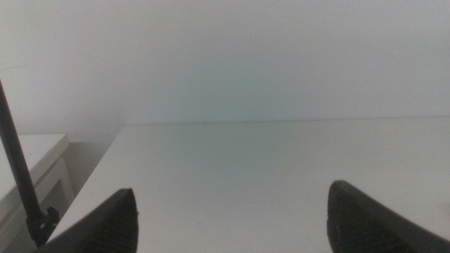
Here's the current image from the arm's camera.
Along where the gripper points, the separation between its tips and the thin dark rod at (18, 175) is 29 cm.
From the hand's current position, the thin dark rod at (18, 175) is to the left.
